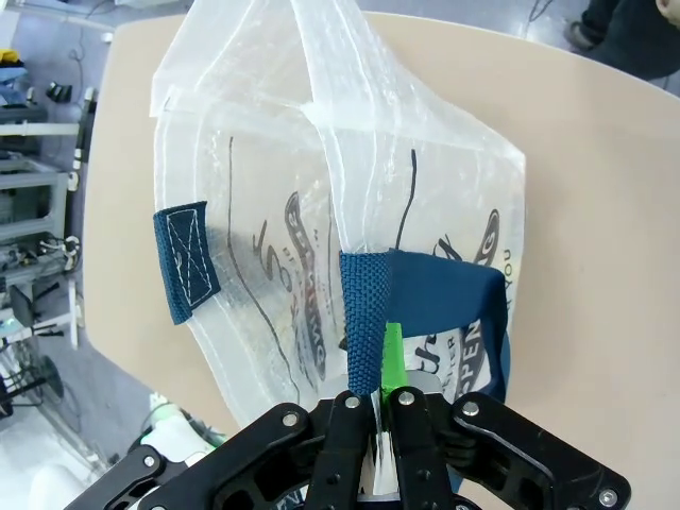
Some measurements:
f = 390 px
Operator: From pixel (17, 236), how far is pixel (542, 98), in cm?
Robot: 230.0
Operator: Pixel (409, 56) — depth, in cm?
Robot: 33.8
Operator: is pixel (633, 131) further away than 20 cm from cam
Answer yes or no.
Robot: Yes
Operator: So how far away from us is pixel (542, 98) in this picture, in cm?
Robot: 30.8
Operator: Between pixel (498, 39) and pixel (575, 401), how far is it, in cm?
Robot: 37.6
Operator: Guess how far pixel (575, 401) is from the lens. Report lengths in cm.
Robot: 34.8
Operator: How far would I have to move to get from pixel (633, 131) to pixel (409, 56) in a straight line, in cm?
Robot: 23.4
